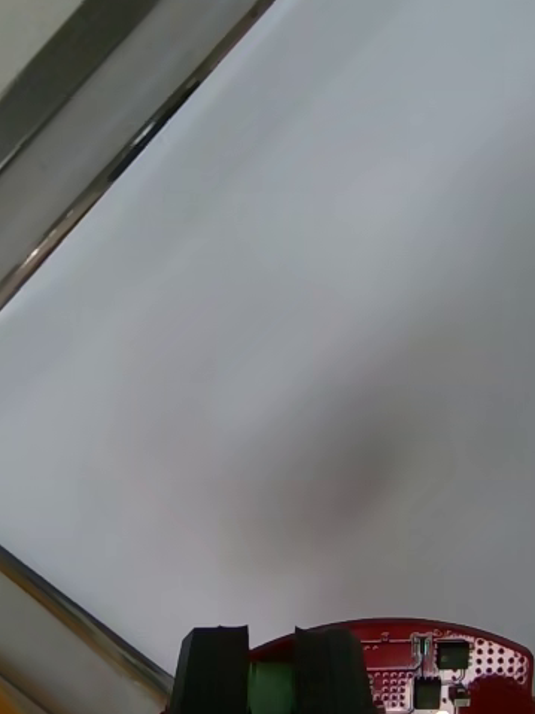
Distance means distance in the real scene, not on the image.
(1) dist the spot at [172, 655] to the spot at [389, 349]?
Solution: About 11.8 centimeters apart.
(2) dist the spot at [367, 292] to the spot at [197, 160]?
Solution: About 6.2 centimeters apart.
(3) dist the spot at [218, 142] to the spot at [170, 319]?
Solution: About 5.2 centimeters apart.
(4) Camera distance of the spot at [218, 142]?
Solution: Its depth is about 16.7 centimeters.
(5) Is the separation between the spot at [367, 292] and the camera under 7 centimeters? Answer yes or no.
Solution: no
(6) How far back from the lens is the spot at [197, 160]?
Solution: Approximately 16.8 centimeters.
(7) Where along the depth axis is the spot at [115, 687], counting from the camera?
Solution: Looks like 18.0 centimeters.
